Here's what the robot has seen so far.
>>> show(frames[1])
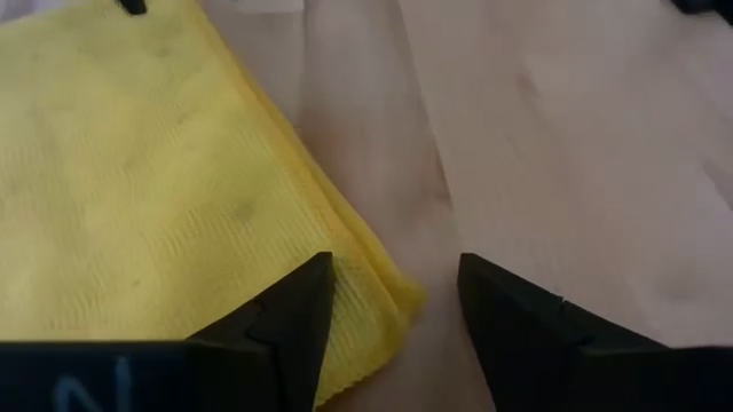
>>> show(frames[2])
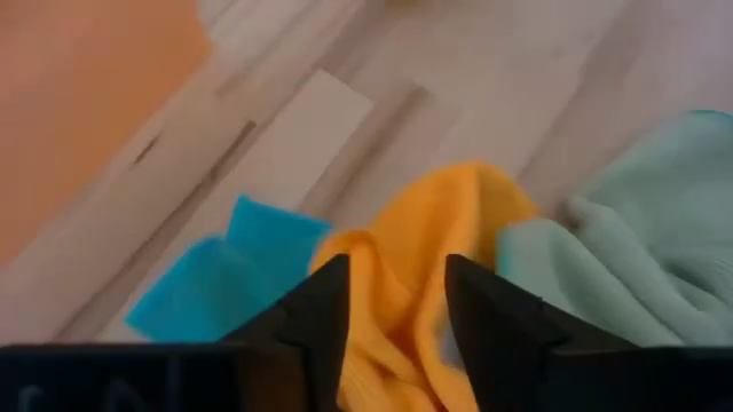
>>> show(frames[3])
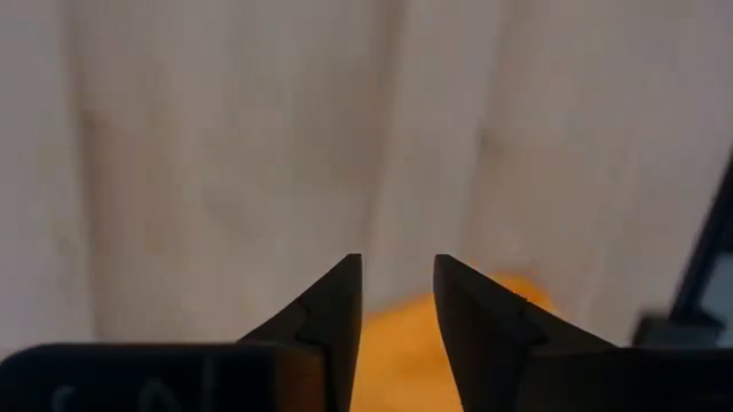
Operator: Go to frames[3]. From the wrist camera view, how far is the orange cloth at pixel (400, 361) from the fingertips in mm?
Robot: The gap between the jaw tips and the orange cloth at pixel (400, 361) is about 132mm.
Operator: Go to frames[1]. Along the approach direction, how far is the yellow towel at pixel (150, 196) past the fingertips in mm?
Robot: The yellow towel at pixel (150, 196) lies ahead of the gripper tips, along the gripper axis, by 17mm.
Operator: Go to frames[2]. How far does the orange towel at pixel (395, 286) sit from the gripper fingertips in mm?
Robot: Straight-line range from the fingertips to the orange towel at pixel (395, 286): 58mm.
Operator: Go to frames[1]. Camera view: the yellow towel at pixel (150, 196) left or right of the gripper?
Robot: Relative to the end effector, the yellow towel at pixel (150, 196) falls on the left.
